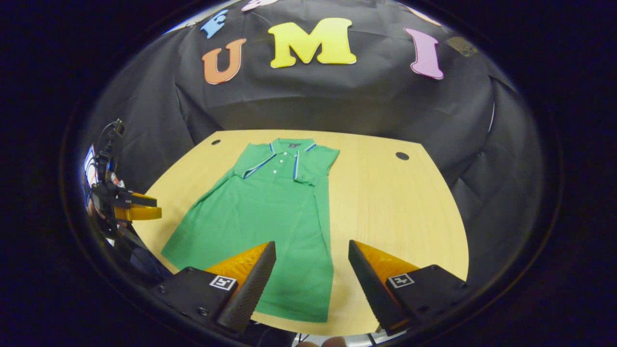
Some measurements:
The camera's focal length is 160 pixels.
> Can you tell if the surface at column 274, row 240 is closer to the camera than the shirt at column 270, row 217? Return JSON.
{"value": true}
